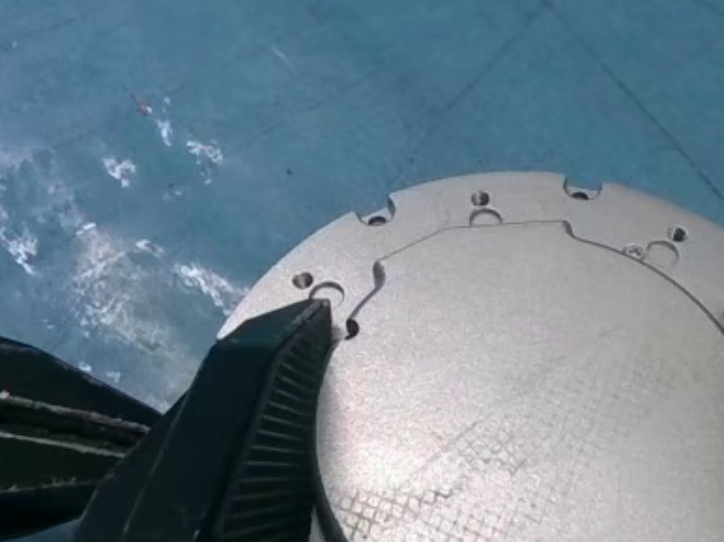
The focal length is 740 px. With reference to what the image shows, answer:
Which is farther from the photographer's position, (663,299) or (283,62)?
(283,62)

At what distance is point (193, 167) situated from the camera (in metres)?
0.173

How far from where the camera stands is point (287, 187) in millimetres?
170

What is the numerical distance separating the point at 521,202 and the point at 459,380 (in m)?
0.036

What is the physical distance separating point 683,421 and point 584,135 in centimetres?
10.9

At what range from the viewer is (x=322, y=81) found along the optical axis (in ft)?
0.616

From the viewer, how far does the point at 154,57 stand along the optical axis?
19.1 centimetres

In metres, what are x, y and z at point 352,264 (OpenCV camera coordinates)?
(-0.001, -0.001, 0.113)

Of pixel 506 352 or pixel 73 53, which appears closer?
pixel 506 352

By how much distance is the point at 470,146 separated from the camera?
179 millimetres

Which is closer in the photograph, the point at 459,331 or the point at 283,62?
the point at 459,331

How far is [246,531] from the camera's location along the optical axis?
7.2 cm

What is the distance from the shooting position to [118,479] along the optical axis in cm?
7.0

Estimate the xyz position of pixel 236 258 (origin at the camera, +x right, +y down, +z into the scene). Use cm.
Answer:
(-2.6, -0.3, 16.0)

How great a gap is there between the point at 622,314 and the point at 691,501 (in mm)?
26

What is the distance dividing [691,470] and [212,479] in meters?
0.055

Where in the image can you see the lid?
(535,430)

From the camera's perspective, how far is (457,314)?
101 mm
